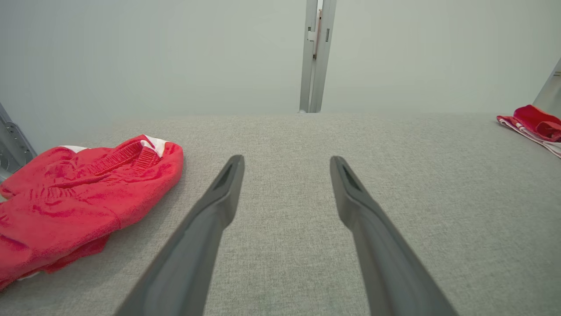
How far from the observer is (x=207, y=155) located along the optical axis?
0.300 meters

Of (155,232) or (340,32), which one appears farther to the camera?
(340,32)

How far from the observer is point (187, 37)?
2.019 feet

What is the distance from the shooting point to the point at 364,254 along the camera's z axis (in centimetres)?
6.9

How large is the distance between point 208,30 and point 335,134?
1.660 feet

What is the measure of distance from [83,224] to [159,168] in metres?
0.085

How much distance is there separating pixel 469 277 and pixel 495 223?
85 mm

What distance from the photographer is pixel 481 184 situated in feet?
0.862

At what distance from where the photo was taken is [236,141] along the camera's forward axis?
332 millimetres

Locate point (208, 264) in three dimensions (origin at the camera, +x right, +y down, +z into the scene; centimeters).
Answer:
(-2.3, 3.6, 6.6)

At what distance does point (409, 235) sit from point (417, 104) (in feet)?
2.484

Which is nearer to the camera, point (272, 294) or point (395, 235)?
point (395, 235)

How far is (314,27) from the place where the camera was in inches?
24.95

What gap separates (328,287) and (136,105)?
0.795 metres

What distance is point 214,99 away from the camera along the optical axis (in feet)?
2.383

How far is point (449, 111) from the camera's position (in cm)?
82.5

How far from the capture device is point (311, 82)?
2.383 feet

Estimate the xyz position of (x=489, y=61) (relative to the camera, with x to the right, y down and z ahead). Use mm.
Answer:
(746, -316, 728)

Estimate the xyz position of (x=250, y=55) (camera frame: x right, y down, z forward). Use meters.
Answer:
(-0.091, -0.295, 0.658)

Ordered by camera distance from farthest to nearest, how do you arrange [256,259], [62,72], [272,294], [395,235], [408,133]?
[62,72], [408,133], [256,259], [272,294], [395,235]

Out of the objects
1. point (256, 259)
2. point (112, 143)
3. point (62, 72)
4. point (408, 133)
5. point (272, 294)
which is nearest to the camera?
point (272, 294)

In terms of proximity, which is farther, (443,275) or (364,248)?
(443,275)

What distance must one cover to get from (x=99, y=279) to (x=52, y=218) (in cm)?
6.1
